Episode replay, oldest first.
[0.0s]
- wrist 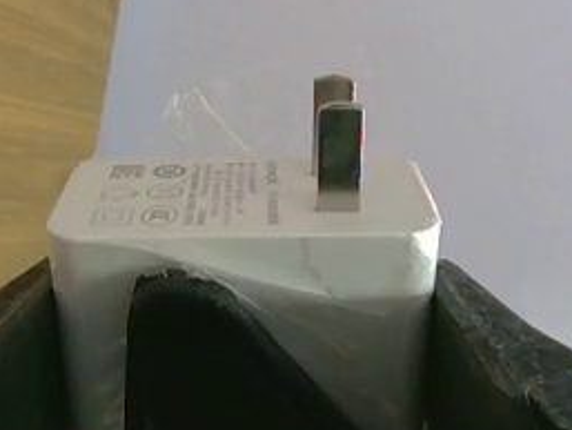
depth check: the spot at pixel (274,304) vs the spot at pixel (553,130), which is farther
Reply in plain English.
The spot at pixel (553,130) is further.

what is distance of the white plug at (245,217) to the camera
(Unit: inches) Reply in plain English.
Roughly 4.8 inches.

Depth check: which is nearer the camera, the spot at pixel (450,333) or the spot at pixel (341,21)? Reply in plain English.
The spot at pixel (450,333), it seems.

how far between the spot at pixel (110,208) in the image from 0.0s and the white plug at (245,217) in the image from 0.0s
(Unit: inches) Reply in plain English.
My estimate is 0.8 inches.

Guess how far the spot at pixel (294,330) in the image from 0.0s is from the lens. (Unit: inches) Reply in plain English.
It's roughly 4.8 inches from the lens.

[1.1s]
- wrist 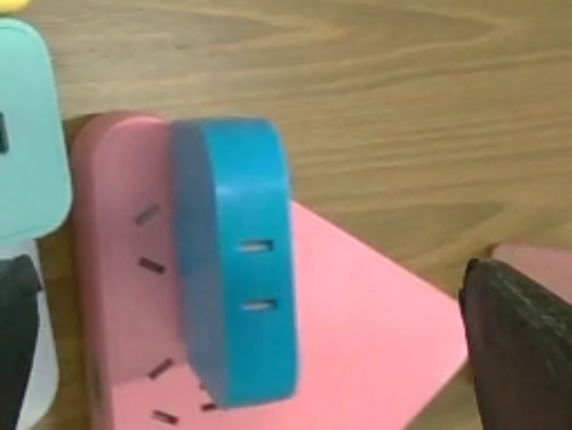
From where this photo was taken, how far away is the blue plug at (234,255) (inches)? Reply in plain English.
The depth is 7.1 inches.

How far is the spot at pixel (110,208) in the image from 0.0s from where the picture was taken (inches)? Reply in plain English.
It's about 4.9 inches away.

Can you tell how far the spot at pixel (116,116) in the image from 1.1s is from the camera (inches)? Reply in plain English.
9.1 inches, roughly.

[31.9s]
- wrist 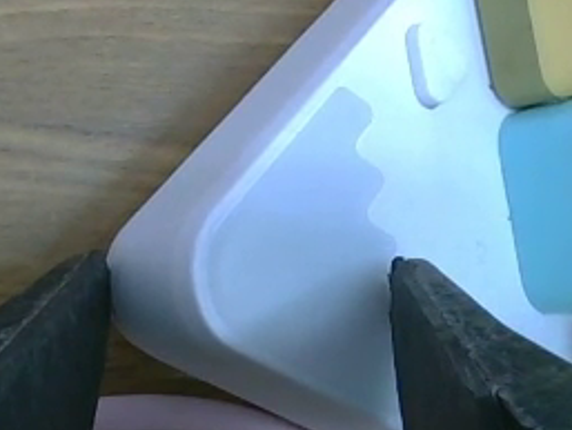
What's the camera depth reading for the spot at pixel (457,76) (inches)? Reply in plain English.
Close to 6.5 inches.

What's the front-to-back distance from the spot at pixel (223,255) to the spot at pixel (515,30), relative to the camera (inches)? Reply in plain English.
Approximately 1.3 inches.

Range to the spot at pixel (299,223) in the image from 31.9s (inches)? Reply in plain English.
It's roughly 5.6 inches from the lens.

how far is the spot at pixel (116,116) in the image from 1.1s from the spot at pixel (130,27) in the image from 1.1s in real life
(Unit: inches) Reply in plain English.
That's roughly 1.5 inches.

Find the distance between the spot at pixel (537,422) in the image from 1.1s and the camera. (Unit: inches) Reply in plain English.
Looks like 4.3 inches.

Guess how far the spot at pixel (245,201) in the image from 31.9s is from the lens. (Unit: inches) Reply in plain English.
5.4 inches from the camera.

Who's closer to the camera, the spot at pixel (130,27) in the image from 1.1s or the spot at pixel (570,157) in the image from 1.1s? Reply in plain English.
The spot at pixel (130,27) in the image from 1.1s is closer.

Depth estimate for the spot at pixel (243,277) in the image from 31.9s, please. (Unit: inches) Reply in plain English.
About 5.3 inches from the camera.

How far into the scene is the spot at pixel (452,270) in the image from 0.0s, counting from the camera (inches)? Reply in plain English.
It's roughly 5.3 inches from the lens.

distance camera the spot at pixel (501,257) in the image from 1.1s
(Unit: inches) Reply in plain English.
I'd estimate 13.6 inches.

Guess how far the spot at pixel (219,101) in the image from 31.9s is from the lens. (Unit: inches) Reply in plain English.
It's 7.4 inches away.

